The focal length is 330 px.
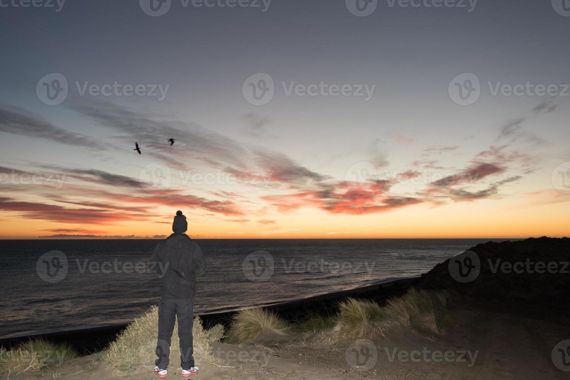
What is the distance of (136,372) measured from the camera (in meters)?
5.67

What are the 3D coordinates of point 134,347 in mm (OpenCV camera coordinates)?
(-2930, 3066, 6402)

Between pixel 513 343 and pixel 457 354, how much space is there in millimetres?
2678

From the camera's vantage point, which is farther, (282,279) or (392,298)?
(282,279)

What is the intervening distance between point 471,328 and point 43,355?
12.3 m

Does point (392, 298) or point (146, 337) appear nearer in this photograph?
point (146, 337)

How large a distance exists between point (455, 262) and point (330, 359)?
20.9 metres

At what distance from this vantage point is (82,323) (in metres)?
21.2

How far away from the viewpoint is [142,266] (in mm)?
61125

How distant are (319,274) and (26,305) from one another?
34.4 metres

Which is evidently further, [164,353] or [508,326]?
[508,326]

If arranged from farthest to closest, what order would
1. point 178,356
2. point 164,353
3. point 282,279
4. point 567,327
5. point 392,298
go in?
point 282,279 → point 392,298 → point 567,327 → point 178,356 → point 164,353

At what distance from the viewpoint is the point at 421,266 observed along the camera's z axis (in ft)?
199

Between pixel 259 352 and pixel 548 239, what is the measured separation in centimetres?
3314

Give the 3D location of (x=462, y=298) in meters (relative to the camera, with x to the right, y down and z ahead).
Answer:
(8.81, 5.41, 16.38)

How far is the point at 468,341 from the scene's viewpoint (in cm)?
966

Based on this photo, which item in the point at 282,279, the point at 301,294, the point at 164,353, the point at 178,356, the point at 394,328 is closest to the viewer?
the point at 164,353

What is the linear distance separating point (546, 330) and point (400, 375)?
778 cm

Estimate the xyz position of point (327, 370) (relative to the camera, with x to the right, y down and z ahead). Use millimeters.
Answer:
(846, 3596, 6559)

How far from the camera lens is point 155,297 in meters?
30.5

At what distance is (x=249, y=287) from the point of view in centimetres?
3694

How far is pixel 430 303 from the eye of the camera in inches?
484

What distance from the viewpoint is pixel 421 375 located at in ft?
22.4
